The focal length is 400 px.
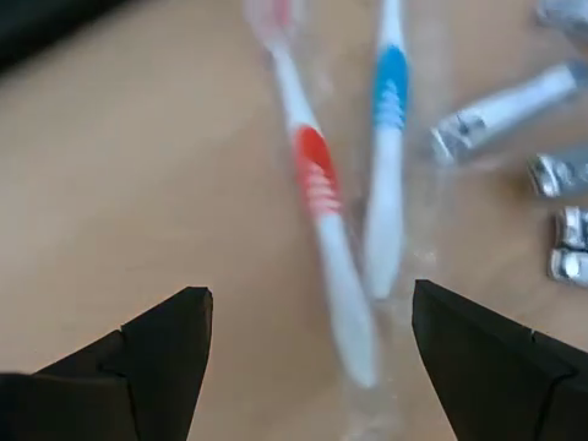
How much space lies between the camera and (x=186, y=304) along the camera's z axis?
8.6 cm

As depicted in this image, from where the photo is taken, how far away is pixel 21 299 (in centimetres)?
12.1

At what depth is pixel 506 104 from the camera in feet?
0.482

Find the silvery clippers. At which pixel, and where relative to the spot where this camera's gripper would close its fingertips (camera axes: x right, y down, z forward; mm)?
[505,113], offset (71, -59, 36)

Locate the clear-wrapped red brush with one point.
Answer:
(319,208)

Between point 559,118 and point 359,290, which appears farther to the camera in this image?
point 559,118

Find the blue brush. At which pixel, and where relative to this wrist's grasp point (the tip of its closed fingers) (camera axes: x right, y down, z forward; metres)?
(385, 159), offset (0.027, -0.041, 0.032)

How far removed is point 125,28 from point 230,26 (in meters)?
0.038

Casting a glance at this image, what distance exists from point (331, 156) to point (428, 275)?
0.055 m

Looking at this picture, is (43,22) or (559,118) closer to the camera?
(43,22)

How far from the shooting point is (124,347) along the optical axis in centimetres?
6.6

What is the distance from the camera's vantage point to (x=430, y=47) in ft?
0.521

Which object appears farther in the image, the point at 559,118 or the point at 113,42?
the point at 559,118

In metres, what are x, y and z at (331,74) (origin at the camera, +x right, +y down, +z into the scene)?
(0.014, -0.055, 0.149)

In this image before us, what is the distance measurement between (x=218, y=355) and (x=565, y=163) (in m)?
0.139

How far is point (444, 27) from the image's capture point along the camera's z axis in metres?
0.162

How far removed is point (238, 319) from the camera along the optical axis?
5.12 inches

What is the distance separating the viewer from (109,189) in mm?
130

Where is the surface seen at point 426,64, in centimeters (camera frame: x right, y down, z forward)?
(5.2, -6.1, 15.7)

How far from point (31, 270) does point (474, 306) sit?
0.423 ft
